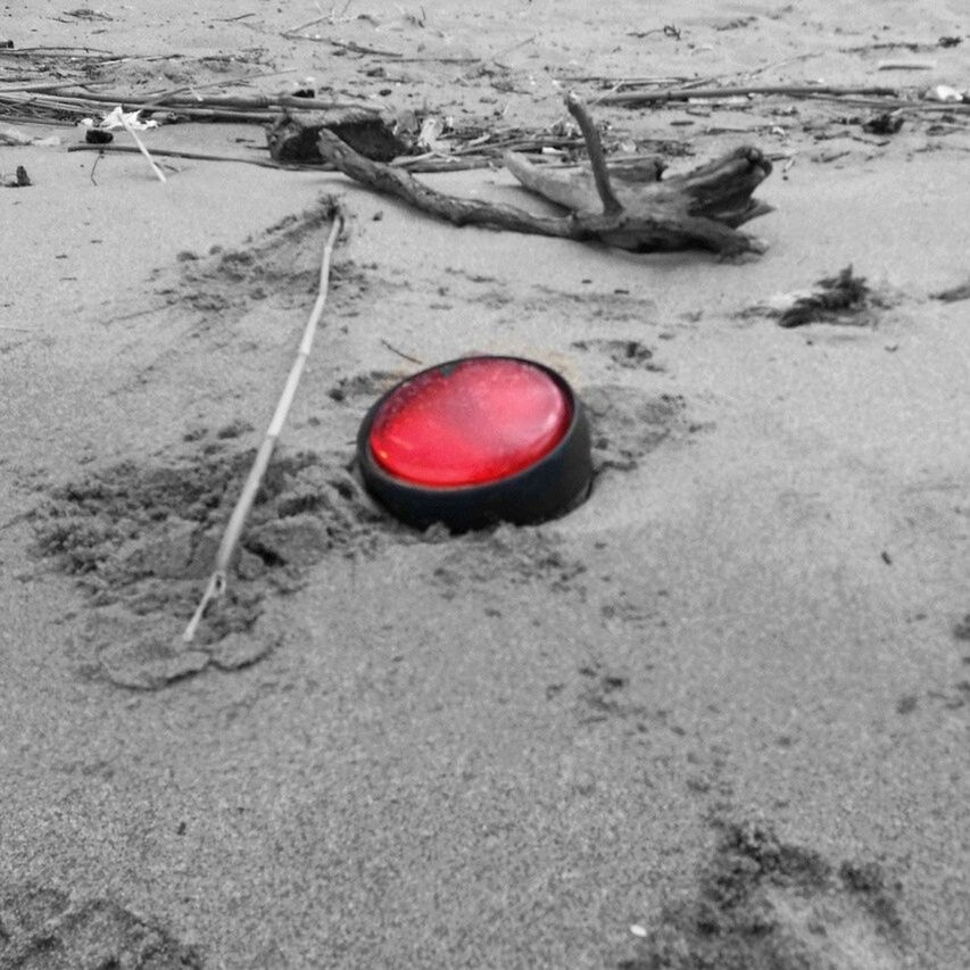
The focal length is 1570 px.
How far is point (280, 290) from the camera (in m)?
1.63
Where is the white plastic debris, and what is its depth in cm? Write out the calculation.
Location: (119, 121)
Edge pixels: (81, 122), (157, 122)
Span in the image = 157 - 81 = 76 px
Actual span ≈ 11.0 cm
Depth = focal length * actual span / span in the image = 1570 * 11.0 / 76 = 227.2 cm
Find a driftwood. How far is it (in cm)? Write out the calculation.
Location: (618, 207)
Edge pixels: (321, 152), (768, 210)
Span in the image = sqrt((768 - 321)^2 + (210 - 152)^2) = 451 px
Actual span ≈ 49.5 cm
Depth = focal length * actual span / span in the image = 1570 * 49.5 / 451 = 172.3 cm
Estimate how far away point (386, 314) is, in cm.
156.5
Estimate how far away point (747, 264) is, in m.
1.69
